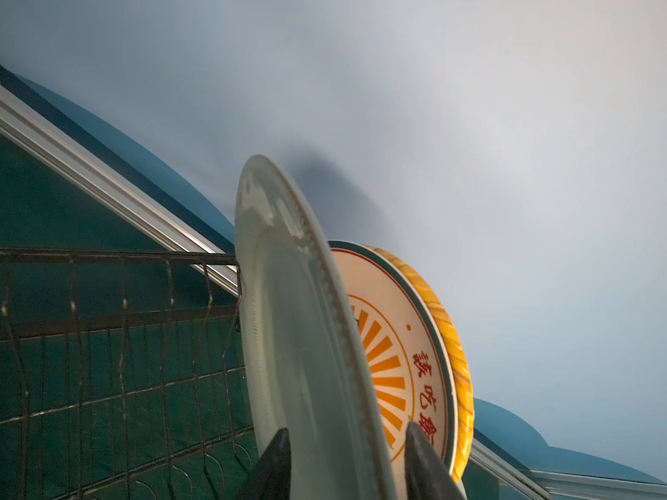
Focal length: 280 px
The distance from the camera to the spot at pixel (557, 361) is 34 centimetres.
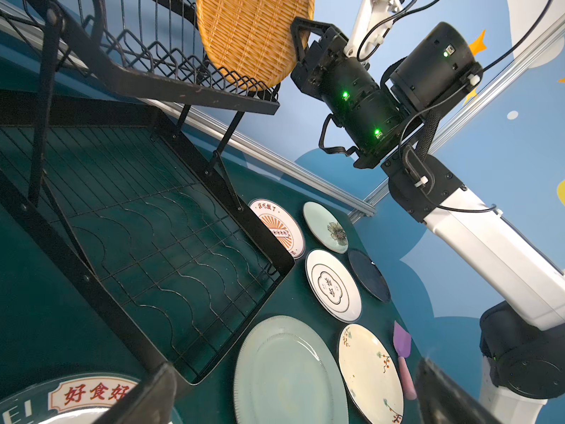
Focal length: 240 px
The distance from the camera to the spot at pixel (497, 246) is 23 centimetres.
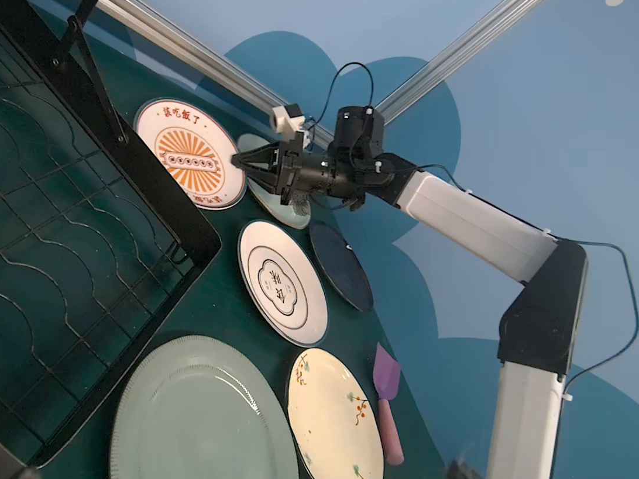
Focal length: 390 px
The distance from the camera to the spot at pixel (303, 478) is 45 centimetres.
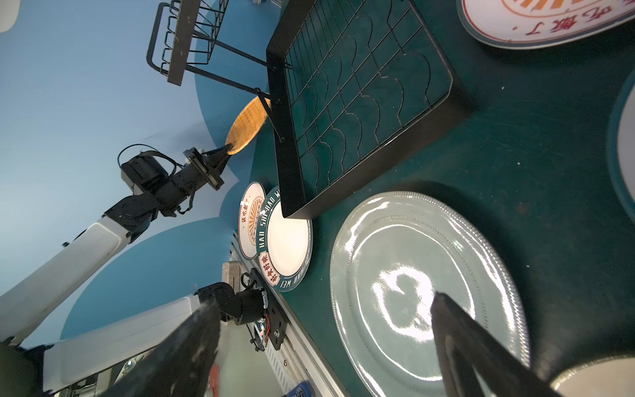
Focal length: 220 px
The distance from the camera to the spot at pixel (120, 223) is 41 centimetres.
